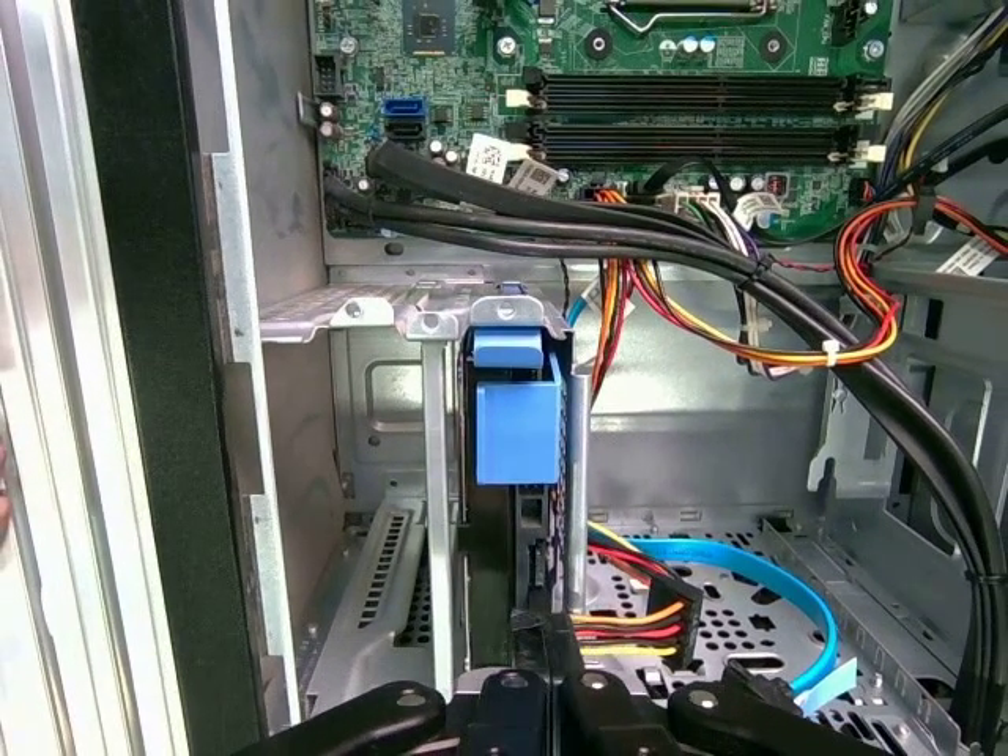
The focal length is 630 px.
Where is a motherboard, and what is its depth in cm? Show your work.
Pixel: (615, 87)
Edges: (318, 118), (876, 118)
Span in the image = 876 − 318 = 558 px
Actual span ≈ 23.7 cm
Distance = focal length × actual span ÷ span in the image = 630 × 23.7 ÷ 558 = 26.8 cm
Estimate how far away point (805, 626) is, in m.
0.25
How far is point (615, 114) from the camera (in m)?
0.27
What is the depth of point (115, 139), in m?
0.12
